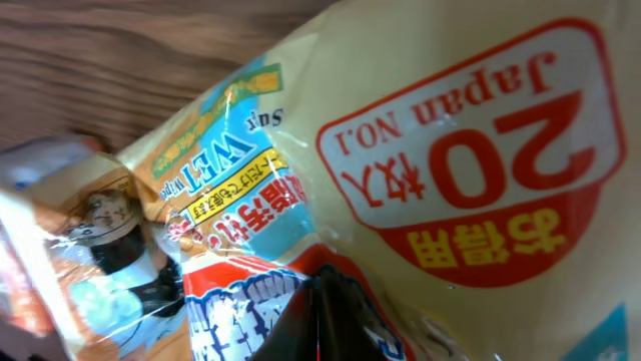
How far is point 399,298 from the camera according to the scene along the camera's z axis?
7.6cm

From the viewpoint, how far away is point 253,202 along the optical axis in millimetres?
86

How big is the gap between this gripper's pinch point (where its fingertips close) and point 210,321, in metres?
0.034

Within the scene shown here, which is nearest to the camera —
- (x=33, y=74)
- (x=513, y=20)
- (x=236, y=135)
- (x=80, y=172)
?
(x=513, y=20)

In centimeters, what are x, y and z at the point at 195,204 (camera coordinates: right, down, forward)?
(-3.6, 0.7, 9.5)

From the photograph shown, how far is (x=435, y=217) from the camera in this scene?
0.067 m

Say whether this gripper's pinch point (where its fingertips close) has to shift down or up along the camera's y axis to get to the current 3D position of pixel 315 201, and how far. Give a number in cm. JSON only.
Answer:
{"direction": "up", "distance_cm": 3.0}

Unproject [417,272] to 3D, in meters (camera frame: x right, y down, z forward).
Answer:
(0.022, 0.021, 0.072)

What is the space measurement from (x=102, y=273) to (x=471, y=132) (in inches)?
4.85

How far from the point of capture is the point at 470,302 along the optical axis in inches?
2.79

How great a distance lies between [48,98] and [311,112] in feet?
0.461

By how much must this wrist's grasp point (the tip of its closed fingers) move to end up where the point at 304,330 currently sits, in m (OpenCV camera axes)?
(-0.002, -0.004, -0.029)

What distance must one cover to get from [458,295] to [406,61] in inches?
2.00

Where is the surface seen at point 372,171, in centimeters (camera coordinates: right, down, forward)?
(1.2, -0.2, 7.0)

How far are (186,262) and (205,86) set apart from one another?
58 millimetres

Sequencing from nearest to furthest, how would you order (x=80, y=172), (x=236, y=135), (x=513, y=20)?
1. (x=513, y=20)
2. (x=236, y=135)
3. (x=80, y=172)

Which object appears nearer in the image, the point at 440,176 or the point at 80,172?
the point at 440,176

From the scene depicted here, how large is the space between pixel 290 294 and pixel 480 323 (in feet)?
0.154

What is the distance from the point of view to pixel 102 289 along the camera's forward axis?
0.376 ft

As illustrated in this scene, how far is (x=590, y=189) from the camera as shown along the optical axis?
0.199ft

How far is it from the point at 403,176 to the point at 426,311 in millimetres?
33

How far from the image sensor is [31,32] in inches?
5.09

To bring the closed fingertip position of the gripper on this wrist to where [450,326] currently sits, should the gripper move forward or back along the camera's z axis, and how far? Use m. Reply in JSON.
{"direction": "back", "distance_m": 0.020}

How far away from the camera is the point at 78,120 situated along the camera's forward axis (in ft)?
0.468

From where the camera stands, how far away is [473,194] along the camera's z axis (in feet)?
0.207

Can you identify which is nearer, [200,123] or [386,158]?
[386,158]

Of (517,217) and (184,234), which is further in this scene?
(184,234)
